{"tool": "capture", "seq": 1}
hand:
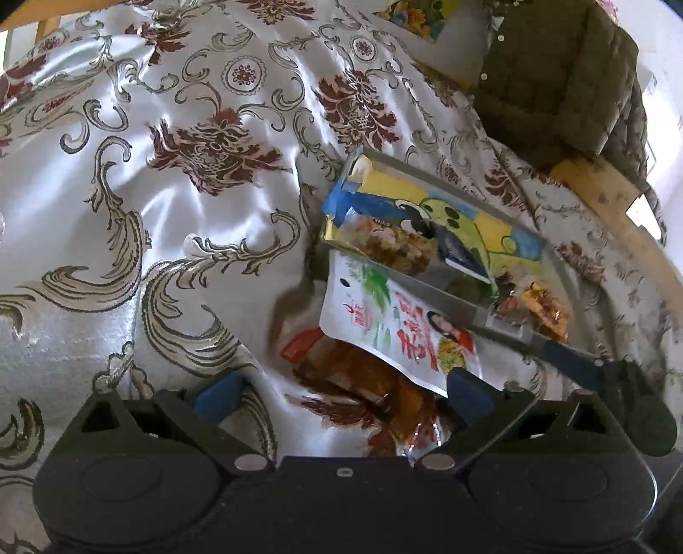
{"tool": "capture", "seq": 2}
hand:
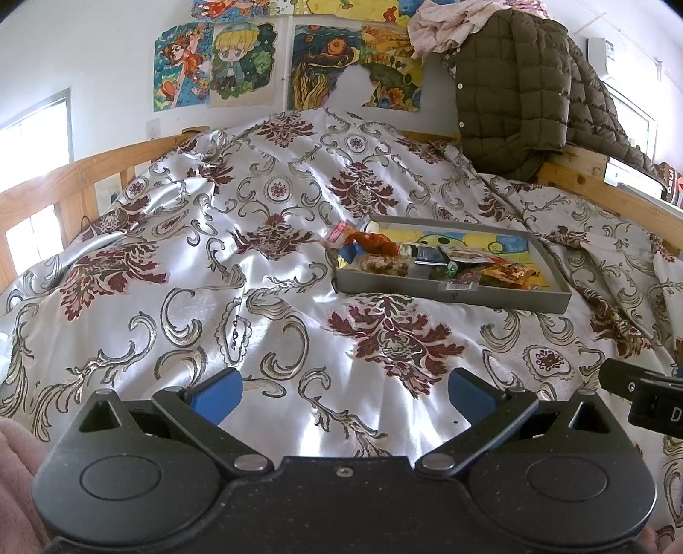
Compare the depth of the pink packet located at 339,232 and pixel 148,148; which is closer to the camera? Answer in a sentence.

Of pixel 148,148 and the pink packet located at 339,232, the one nearer the lens is the pink packet located at 339,232.

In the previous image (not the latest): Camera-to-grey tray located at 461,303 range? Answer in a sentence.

In camera coordinates, the grey tray located at 461,303 has a depth of 0.259 meters.

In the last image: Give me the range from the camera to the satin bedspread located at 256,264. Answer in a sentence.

Seen from the camera, the satin bedspread located at 256,264 lies at a depth of 0.417 meters.

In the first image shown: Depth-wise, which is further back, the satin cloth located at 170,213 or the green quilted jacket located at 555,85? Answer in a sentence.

Between the satin cloth located at 170,213 and the green quilted jacket located at 555,85, the greater distance from the camera belongs to the green quilted jacket.

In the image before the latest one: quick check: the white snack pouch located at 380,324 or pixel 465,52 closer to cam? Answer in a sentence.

Between the white snack pouch located at 380,324 and pixel 465,52, the one closer to the camera is the white snack pouch located at 380,324.

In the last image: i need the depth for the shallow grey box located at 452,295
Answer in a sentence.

From the look of it, the shallow grey box located at 452,295 is 0.423 meters from the camera.

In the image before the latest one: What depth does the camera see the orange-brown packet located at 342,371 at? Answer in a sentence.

Seen from the camera, the orange-brown packet located at 342,371 lies at a depth of 0.191 meters.

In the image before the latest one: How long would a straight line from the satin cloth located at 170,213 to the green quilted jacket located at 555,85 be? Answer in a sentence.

The Euclidean distance from the satin cloth located at 170,213 to the green quilted jacket located at 555,85 measures 0.888 meters.

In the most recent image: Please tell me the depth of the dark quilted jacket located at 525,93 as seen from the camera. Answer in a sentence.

Relative to the camera, the dark quilted jacket located at 525,93 sits at a depth of 0.682 meters.

